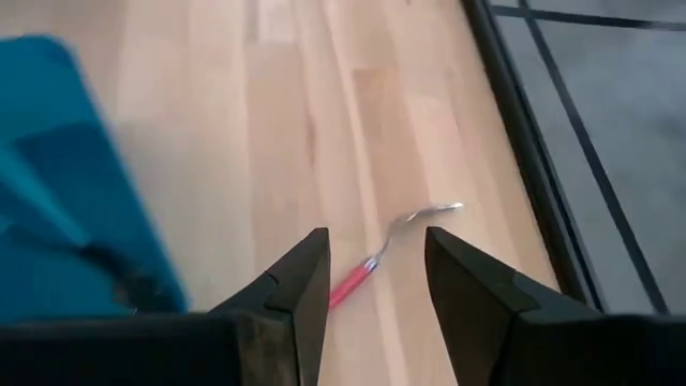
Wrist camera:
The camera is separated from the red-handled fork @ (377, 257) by 255 mm.
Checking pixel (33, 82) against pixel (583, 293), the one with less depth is pixel (33, 82).
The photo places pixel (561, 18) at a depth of 1891 mm.
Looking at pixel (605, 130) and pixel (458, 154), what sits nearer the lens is pixel (458, 154).
